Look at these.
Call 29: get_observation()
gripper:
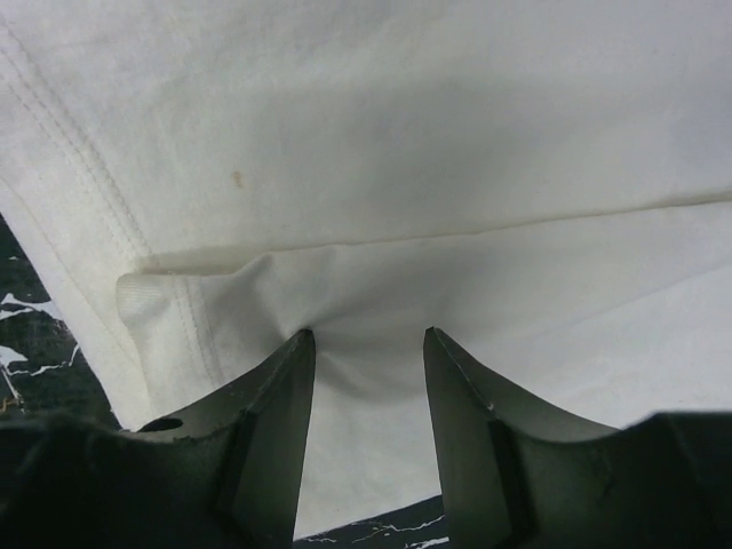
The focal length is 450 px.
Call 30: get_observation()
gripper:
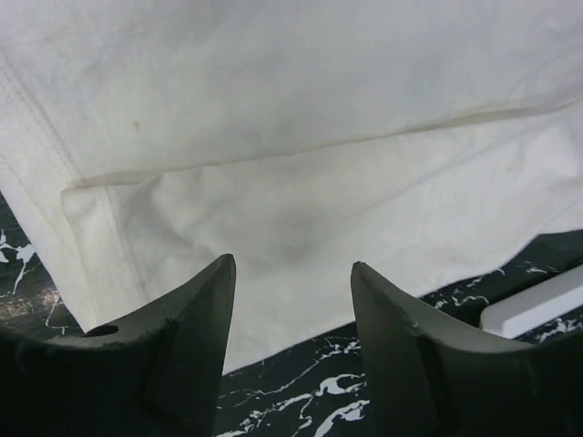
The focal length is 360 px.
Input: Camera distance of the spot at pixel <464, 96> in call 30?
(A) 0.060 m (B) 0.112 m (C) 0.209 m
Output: (C)
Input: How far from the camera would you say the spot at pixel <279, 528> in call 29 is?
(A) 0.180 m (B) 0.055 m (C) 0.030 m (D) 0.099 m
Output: (D)
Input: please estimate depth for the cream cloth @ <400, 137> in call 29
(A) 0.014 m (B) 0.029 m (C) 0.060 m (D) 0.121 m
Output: (D)
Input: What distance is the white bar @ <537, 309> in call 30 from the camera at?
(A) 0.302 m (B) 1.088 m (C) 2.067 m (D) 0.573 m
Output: (A)
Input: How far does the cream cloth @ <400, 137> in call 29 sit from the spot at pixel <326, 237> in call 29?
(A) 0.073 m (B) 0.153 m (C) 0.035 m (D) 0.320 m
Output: (C)
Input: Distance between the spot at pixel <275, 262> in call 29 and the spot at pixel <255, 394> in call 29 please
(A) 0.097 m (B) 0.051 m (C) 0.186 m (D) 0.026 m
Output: (B)
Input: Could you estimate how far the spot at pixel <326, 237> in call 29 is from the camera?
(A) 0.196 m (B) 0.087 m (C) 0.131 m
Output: (C)
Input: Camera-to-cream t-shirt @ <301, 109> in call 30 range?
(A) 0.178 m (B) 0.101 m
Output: (A)
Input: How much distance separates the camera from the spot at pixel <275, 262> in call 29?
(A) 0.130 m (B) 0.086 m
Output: (A)
